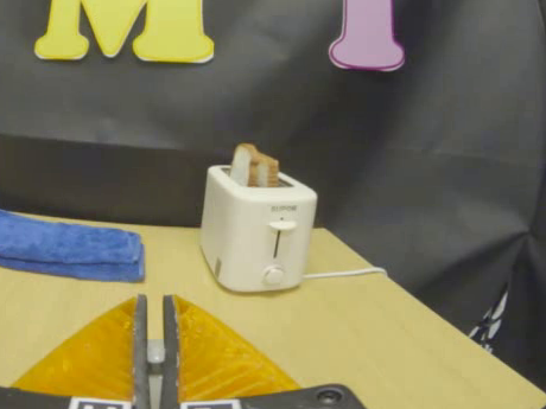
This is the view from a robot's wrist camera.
Comparing point column 167, row 171 and point column 35, row 313, the more distant object is point column 167, row 171.
Comparing point column 387, row 281 and point column 393, row 127, the more distant object is point column 393, row 127.
By my estimate, point column 204, row 18 is 57.8 cm from the camera.
In this image, the depth of point column 318, row 38 is roughly 58.8 cm.
The real-world distance between point column 243, row 128 and point column 387, row 281 is approximately 37.4 cm.
In camera coordinates, point column 243, row 128 has a depth of 64.0 cm.
